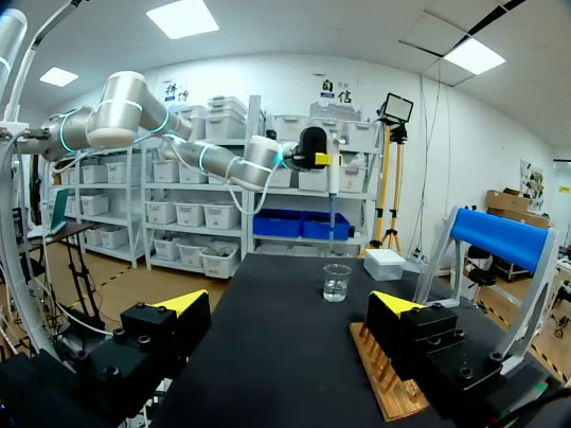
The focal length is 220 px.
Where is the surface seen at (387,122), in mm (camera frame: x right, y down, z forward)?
(857, -780, 1644)

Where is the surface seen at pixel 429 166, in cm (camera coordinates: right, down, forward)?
(180.7, -59.9, 235.0)

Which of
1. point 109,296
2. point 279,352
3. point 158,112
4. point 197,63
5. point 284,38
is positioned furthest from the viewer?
point 197,63

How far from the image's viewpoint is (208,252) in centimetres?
205.1

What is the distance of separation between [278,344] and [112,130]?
1.850 ft

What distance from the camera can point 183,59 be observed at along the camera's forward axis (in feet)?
7.306

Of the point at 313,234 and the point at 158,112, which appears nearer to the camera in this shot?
the point at 158,112

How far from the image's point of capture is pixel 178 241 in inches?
86.91

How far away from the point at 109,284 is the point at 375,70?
385.6 centimetres

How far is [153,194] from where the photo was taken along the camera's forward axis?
251.5 centimetres

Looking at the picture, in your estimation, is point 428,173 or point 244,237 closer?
point 244,237

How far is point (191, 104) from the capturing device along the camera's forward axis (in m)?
2.364

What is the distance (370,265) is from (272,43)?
255.3 centimetres

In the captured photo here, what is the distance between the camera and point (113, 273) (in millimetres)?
1889

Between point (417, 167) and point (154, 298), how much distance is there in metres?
3.159

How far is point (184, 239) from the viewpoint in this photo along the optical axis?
7.527ft

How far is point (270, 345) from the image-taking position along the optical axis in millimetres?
360

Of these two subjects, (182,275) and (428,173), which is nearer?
(182,275)

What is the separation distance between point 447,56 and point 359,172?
1848 millimetres

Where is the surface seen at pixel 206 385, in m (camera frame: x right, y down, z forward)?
(-0.122, 0.257, 0.248)

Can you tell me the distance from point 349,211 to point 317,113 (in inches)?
45.88

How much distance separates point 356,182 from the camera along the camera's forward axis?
1860 millimetres

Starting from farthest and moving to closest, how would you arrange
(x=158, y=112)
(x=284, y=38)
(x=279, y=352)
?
(x=284, y=38) > (x=158, y=112) > (x=279, y=352)
